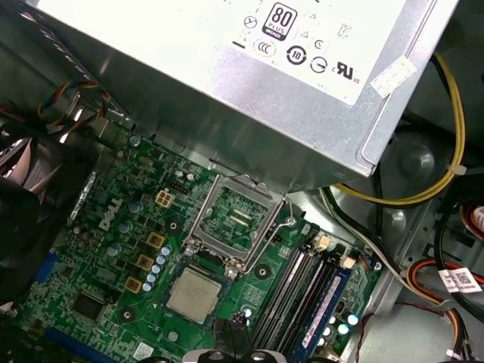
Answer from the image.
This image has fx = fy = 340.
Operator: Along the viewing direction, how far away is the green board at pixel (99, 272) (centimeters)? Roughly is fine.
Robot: 25 cm from the camera.
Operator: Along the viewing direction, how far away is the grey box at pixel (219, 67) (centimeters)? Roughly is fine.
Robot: 12 cm from the camera.
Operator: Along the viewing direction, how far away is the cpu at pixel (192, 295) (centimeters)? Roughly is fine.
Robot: 25 cm from the camera.
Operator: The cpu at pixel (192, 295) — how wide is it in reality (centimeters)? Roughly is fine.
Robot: 3 cm or so.
